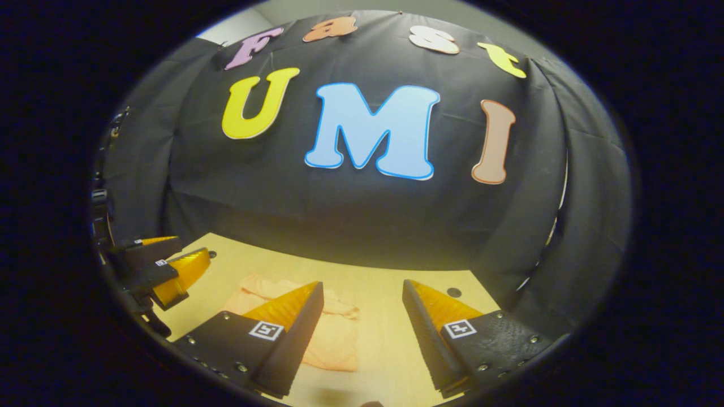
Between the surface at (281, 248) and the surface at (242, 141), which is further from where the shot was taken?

surface at (281, 248)

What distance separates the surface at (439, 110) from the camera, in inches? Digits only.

15.2

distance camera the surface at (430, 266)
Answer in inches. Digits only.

23.1

